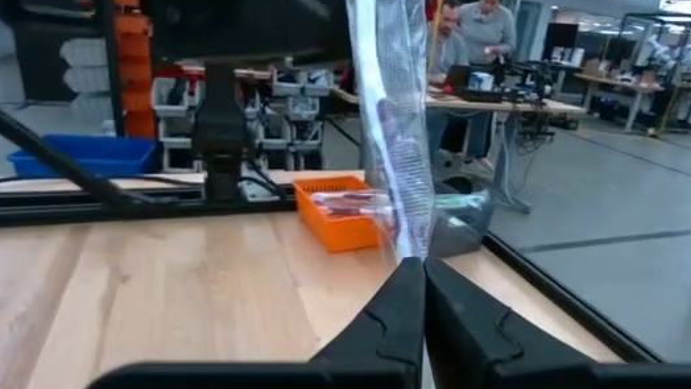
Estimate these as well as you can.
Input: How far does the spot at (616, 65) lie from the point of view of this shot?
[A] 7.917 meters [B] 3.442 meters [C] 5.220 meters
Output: [C] 5.220 meters
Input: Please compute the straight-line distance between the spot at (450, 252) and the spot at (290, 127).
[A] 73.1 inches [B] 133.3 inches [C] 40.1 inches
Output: [A] 73.1 inches
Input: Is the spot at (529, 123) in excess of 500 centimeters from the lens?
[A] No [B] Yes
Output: [A] No
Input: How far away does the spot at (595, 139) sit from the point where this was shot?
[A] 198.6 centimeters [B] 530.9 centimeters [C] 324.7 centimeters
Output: [B] 530.9 centimeters
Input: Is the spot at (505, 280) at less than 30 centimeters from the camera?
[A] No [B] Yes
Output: [A] No
